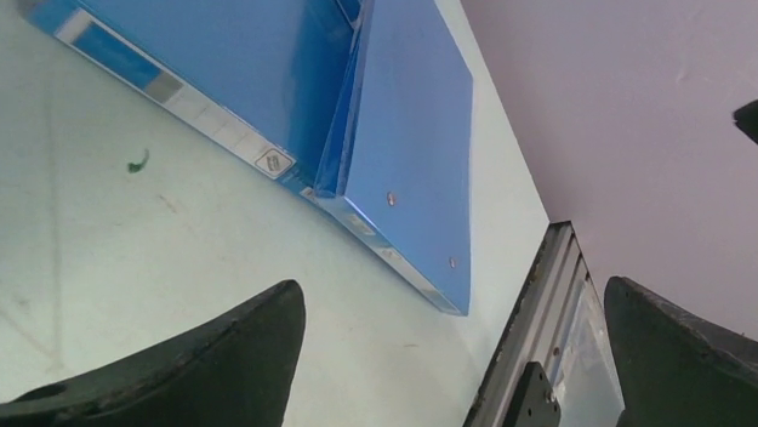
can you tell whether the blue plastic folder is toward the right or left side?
left
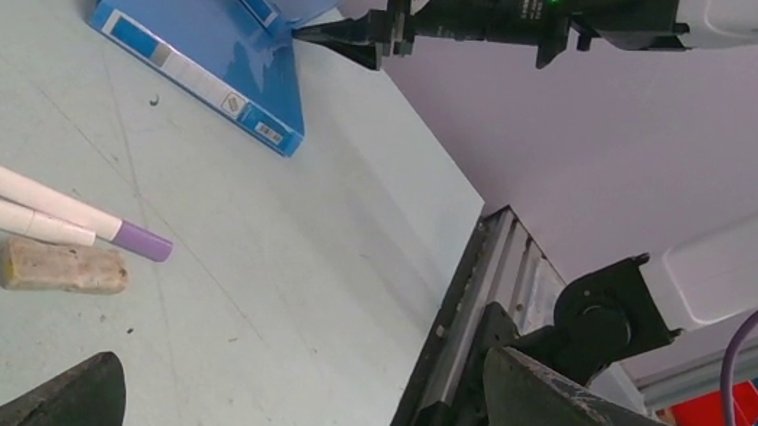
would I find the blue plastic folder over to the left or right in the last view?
left
